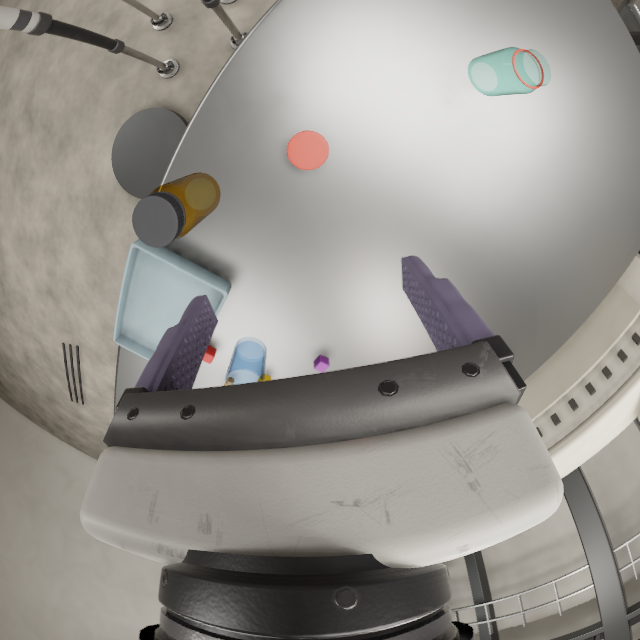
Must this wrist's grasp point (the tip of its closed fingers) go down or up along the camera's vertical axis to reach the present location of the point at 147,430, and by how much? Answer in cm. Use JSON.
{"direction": "down", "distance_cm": 4.6}

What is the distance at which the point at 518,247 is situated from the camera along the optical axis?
0.409 meters

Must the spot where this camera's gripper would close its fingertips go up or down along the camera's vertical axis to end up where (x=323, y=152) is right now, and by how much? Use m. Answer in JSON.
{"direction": "up", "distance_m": 0.198}

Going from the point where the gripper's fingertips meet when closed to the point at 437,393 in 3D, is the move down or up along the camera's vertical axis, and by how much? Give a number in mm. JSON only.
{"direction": "down", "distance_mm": 33}

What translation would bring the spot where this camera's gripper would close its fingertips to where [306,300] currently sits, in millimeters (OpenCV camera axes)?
(-13, -16, 309)

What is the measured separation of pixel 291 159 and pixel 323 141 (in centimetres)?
4.7

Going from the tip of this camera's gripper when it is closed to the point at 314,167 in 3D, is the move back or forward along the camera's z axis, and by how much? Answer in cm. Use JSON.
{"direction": "forward", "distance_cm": 16.9}

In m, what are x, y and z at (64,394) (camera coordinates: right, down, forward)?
(-2.739, 0.799, 1.979)

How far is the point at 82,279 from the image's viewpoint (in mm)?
1277

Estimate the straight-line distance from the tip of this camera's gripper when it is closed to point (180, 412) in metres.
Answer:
0.101

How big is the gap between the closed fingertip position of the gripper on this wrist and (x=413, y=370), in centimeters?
9.9

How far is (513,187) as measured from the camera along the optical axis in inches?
13.50

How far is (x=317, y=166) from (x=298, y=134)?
50 mm

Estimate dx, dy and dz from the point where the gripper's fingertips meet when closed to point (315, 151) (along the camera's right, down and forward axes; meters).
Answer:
(0.003, -0.198, 0.156)

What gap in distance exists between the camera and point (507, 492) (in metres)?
0.033

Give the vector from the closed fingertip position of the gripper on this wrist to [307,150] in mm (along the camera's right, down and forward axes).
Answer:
(-7, -199, 154)

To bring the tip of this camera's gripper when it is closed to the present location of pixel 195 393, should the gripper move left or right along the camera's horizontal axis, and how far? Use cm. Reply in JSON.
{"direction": "left", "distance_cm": 2.5}

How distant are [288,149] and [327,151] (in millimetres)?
50

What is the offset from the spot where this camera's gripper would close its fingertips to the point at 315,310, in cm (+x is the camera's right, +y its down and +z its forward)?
(0.1, 0.0, 32.2)

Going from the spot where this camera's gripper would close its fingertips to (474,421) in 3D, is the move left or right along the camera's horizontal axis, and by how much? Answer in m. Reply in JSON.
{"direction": "right", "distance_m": 0.040}
